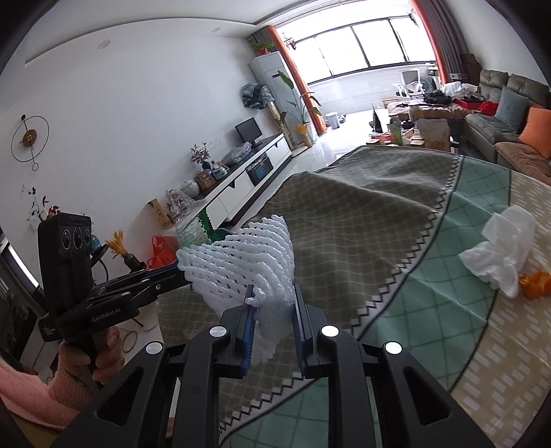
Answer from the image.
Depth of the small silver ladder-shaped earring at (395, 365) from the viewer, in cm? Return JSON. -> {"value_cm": null}
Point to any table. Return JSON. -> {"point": [430, 310]}
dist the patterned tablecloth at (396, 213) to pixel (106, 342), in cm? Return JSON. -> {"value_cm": 32.4}
